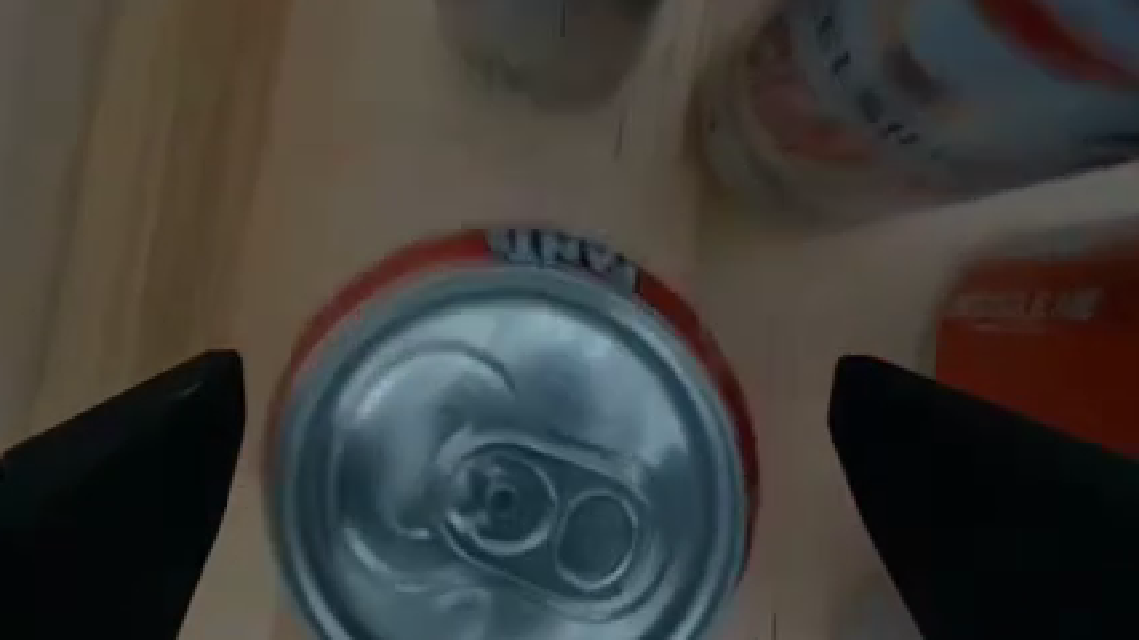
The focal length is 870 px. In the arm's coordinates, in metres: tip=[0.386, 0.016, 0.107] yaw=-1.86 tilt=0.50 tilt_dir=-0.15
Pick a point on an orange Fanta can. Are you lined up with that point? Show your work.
Orange Fanta can: pixel (516, 494)
Spot straight below the gripper: (547, 399)
Offset right in the image ≈ -0.004 m
Offset up in the image ≈ -0.011 m
Image right, in the arm's axes = (cos(yaw), sin(yaw)) = (cos(-1.86), sin(-1.86)) = (-0.285, -0.958)
Image up, in the arm's axes = (-sin(yaw), cos(yaw)) = (0.958, -0.285)
Move = offset right × image right + offset up × image up = -0.004 × (-0.285, -0.958) + (-0.011) × (0.958, -0.285) = (-0.009, 0.007) m
Target = tip + move = (0.386, 0.016) + (-0.009, 0.007) = (0.377, 0.023) m
Length of the move = √((-0.009)² + 0.007²) = 0.011 m
Lined up (within 0.02 m)? 0.011 < 0.02, so yes
